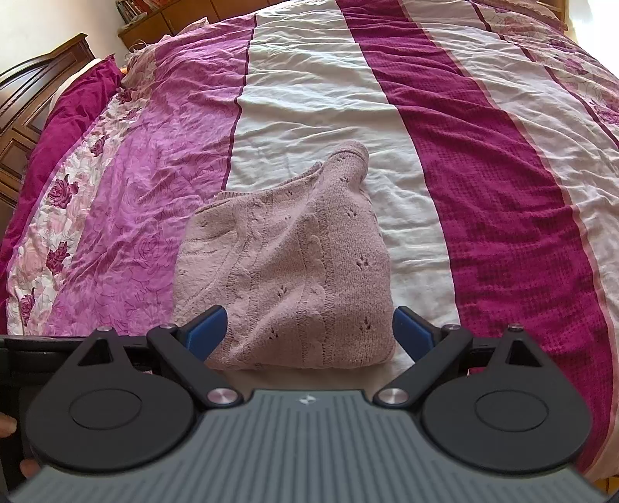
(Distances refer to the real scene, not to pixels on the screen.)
From point (509, 175) to point (123, 35) it is two hundred seventy-seven centimetres.
Point (123, 35) sits one hundred fifty-eight centimetres from the camera.
The estimated depth of point (545, 304) from the camera is twenty-two centimetres.
Point (390, 148) appears at a camera distance of thirty-nine centimetres.
Point (354, 281) sits twenty-three centimetres from the camera.
Point (509, 175) appears at a camera distance of thirty-one centimetres.
